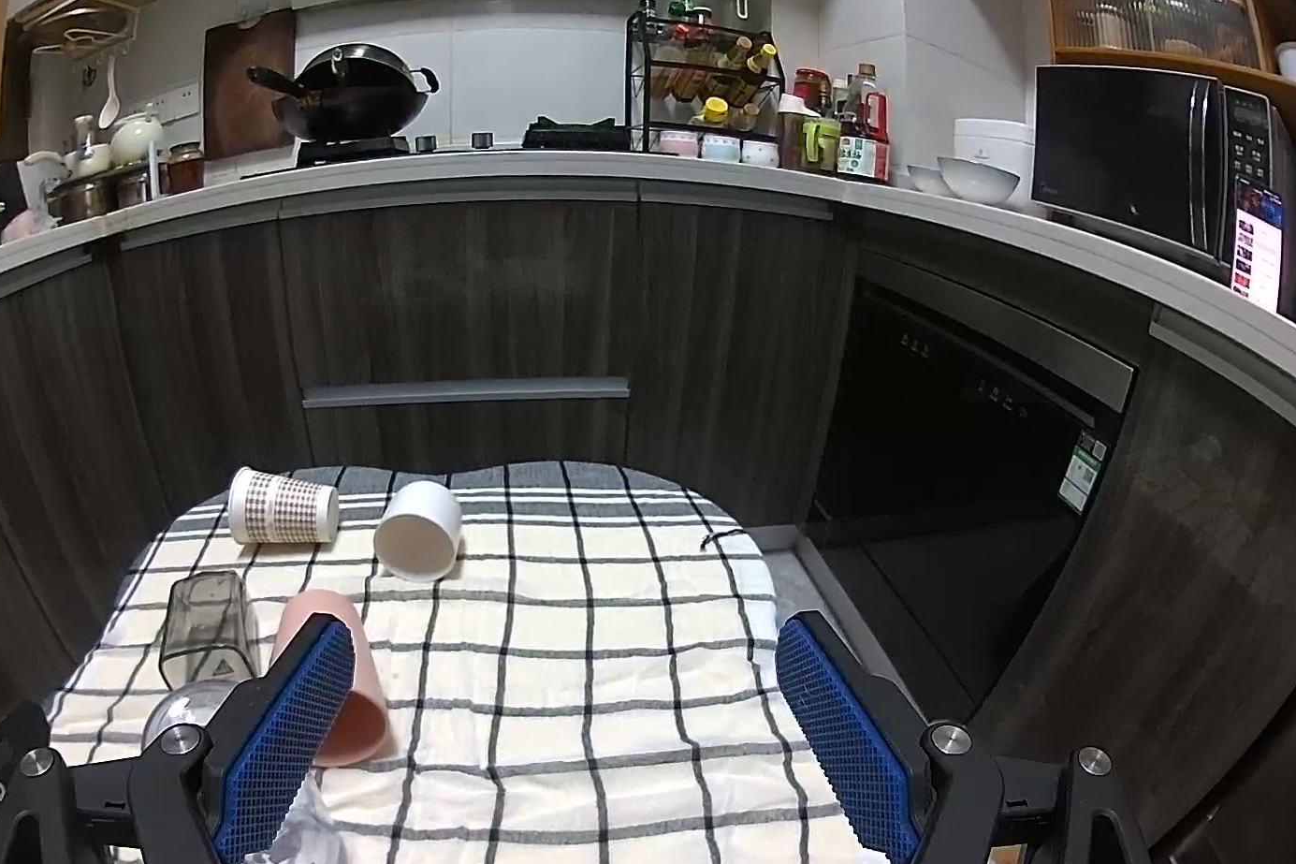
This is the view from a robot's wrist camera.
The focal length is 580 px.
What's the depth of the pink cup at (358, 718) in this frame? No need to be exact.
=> About 312 millimeters.
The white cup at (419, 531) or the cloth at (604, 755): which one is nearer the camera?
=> The cloth.
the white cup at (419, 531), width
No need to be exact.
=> About 69 millimeters.
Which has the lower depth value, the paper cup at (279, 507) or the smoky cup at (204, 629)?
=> The smoky cup.
